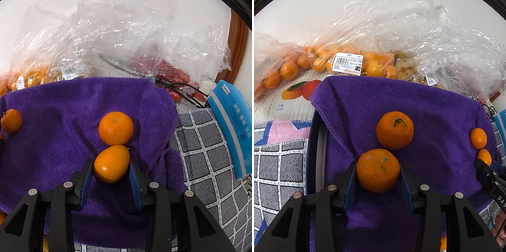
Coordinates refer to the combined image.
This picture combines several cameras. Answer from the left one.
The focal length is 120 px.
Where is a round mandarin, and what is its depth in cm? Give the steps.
Location: (116, 127)
Opposite edges: (98, 130), (133, 126)
Span in the image = √((133 - 98)² + (130 - 126)²) = 35 px
Physical span ≈ 4.0 cm
Distance from the camera = focal length × physical span / span in the image = 120 × 4.0 / 35 = 13.7 cm
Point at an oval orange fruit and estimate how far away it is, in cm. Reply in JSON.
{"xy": [111, 163], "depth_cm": 10.2}
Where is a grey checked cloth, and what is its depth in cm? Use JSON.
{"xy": [205, 155], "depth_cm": 12.4}
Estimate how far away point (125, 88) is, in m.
0.168
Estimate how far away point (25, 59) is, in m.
0.204
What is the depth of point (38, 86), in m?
0.182
